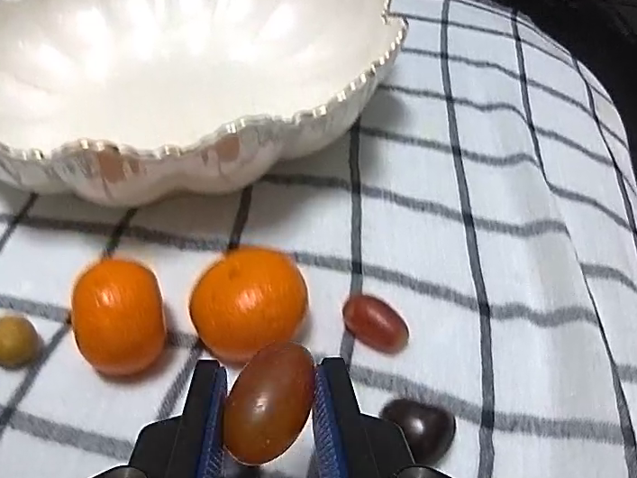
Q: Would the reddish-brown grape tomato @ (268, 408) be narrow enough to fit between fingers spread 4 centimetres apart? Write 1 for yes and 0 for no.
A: 1
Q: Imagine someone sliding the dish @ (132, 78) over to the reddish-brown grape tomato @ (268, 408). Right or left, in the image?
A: Right.
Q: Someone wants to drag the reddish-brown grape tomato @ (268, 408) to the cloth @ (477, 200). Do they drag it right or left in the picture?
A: Right.
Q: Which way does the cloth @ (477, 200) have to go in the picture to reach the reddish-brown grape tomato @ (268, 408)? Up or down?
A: Down.
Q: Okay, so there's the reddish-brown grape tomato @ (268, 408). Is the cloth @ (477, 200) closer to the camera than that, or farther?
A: Farther.
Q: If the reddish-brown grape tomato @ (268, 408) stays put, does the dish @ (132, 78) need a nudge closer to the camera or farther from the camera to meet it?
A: Closer.
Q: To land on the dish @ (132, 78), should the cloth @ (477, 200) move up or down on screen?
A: Up.
